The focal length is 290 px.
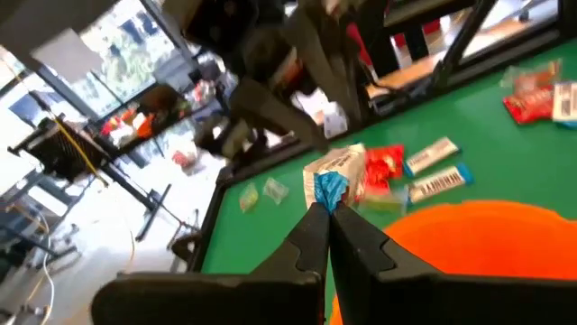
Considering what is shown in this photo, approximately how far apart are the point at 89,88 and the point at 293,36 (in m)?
3.784

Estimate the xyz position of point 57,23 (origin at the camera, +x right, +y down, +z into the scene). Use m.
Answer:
(-2.248, -1.357, 2.776)

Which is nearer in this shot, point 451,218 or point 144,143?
point 451,218

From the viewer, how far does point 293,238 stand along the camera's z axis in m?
0.074

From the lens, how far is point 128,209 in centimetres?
316.4

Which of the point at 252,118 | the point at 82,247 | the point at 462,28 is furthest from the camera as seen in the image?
the point at 82,247

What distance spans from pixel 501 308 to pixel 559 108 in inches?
18.59

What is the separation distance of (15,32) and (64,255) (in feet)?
7.593

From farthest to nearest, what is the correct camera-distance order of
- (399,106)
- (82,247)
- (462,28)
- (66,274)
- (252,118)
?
(82,247)
(66,274)
(399,106)
(462,28)
(252,118)

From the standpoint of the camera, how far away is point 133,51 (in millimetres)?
3001

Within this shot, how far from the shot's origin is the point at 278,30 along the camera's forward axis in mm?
198

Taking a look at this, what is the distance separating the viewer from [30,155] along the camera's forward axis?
1993 mm

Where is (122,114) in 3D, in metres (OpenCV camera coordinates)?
(-1.498, -0.453, 2.570)

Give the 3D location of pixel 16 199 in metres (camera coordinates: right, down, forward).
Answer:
(-3.031, 0.381, 3.192)

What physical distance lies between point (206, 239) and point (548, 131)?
1.868 ft

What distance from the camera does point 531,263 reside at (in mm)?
206

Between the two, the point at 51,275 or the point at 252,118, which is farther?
the point at 51,275

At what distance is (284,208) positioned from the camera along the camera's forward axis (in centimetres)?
53.1

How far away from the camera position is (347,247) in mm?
73

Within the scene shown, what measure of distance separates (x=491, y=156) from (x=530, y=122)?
0.246 feet

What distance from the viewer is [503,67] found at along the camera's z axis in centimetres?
49.1

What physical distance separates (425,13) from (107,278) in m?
2.811

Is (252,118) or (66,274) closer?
(252,118)
